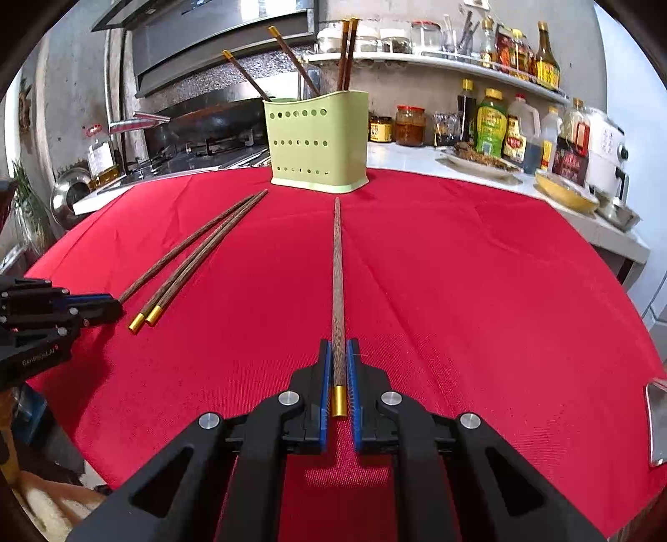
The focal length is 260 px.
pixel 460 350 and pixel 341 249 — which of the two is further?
pixel 341 249

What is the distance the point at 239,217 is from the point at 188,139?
563mm

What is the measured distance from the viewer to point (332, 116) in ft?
0.84

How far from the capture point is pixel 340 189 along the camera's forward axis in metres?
0.32

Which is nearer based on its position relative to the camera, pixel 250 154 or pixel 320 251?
pixel 320 251

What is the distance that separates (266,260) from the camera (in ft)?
0.67

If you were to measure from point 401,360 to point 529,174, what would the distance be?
30.92 inches

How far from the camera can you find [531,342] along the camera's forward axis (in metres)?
0.13

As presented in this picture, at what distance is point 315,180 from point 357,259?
7.05 inches

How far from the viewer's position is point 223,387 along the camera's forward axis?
0.383 ft

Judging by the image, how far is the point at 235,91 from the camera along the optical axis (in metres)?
0.70

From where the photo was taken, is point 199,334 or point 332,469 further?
point 199,334

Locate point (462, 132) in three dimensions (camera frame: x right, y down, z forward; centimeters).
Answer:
(37.6, -45.7, 60.4)

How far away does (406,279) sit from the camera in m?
0.18

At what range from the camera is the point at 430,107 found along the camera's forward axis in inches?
24.80

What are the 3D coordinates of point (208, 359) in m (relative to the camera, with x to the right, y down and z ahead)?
(-0.073, 0.042, 0.130)

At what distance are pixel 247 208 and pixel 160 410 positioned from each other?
240 millimetres
